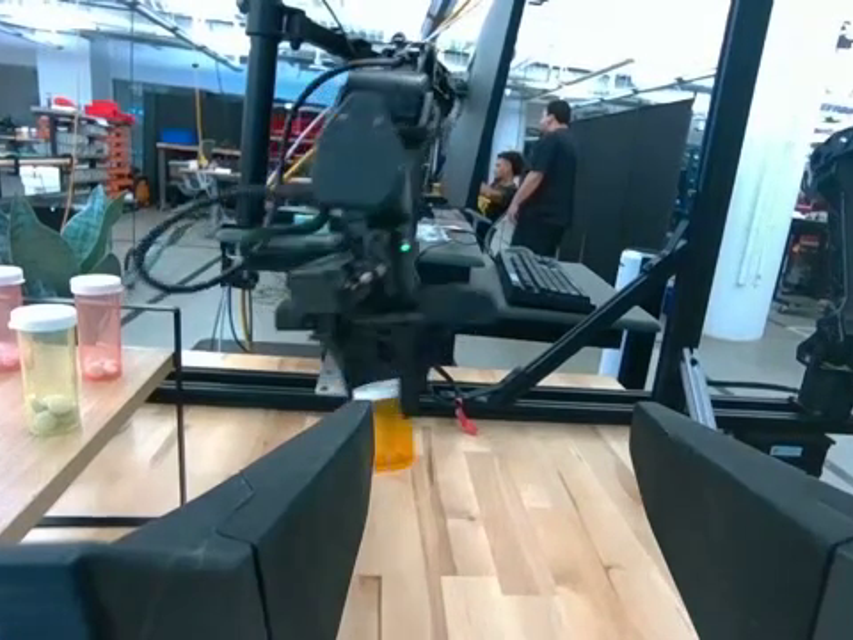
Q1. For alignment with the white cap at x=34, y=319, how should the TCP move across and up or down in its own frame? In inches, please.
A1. left: 8.2 / down: 1.3

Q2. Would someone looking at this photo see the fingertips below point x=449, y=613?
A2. no

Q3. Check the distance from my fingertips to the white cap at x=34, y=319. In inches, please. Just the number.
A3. 10.4

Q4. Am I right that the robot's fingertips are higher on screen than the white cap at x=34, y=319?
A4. no

